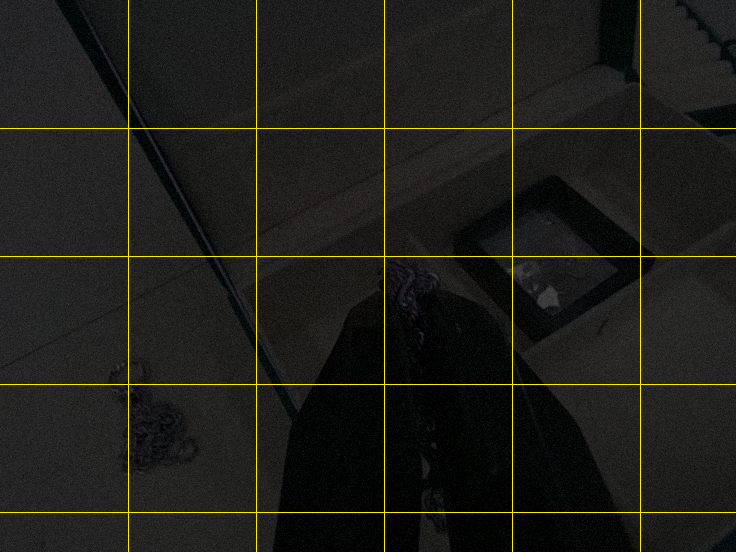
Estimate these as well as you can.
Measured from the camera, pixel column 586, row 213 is 10.7 inches away.
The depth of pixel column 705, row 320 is 10.1 inches.
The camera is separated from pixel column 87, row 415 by 10.5 inches.
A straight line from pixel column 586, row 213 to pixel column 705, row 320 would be 3.0 inches long.
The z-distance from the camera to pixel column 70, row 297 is 12.0 inches.
